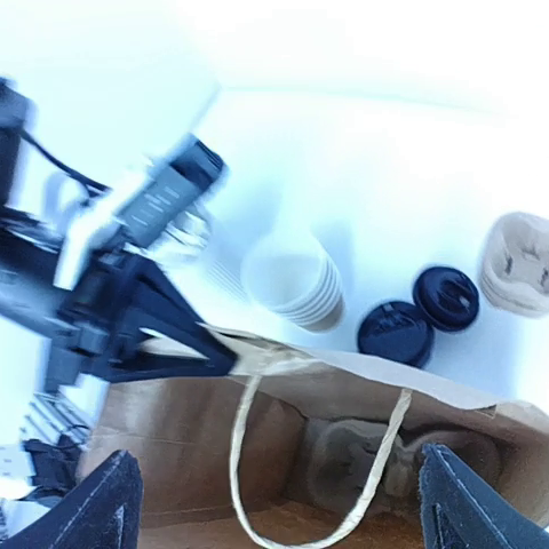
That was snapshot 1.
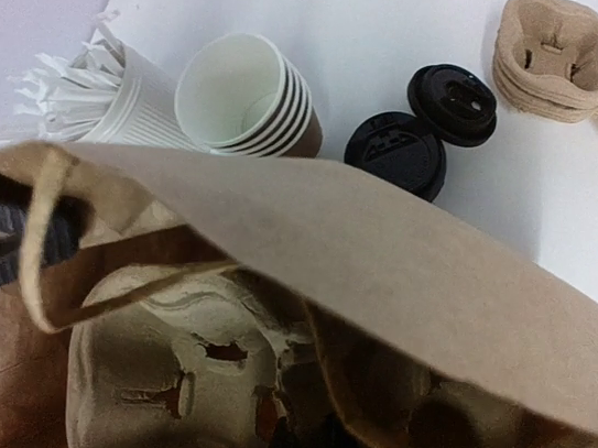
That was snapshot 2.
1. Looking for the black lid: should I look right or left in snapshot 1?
right
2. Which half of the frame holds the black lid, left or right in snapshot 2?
right
